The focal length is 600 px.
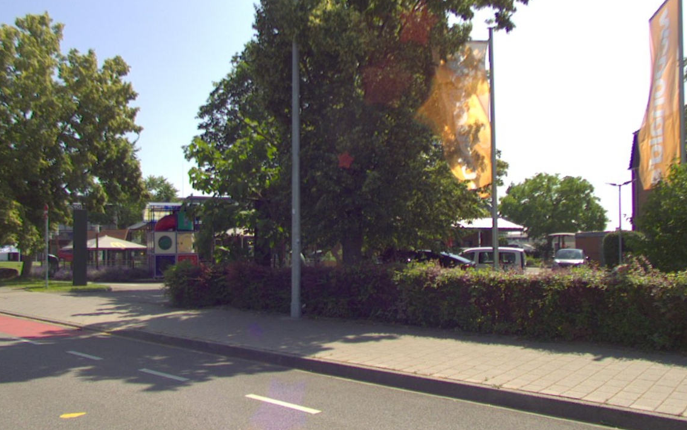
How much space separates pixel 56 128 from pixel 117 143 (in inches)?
105

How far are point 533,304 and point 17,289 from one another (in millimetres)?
18206

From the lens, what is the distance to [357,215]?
13685mm

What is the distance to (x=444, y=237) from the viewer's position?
576 inches

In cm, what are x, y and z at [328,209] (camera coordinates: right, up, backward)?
(-30, 9, -1181)

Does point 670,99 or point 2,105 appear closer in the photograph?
point 670,99

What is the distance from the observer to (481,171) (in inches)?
551

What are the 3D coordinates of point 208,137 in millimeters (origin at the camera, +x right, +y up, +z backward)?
(-5321, 2952, -23409)

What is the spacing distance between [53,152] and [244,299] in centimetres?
1519

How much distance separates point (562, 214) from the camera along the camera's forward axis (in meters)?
77.8

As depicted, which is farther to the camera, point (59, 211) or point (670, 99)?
point (59, 211)

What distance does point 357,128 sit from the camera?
1294 centimetres

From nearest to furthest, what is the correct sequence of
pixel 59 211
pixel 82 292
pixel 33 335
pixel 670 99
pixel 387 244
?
pixel 33 335 < pixel 670 99 < pixel 387 244 < pixel 82 292 < pixel 59 211

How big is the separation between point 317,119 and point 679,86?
670 centimetres

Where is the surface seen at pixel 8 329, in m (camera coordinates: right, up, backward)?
(-6.61, -2.19, -11.35)

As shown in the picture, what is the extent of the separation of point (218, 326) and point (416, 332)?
11.8 ft

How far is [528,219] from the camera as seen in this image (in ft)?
262

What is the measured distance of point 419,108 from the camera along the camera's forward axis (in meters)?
11.9

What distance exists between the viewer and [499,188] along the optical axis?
1334cm

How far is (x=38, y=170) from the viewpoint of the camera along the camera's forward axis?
21.4m

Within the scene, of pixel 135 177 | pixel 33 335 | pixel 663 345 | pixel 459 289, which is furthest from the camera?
pixel 135 177

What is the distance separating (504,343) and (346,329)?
275cm

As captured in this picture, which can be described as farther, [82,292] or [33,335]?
[82,292]
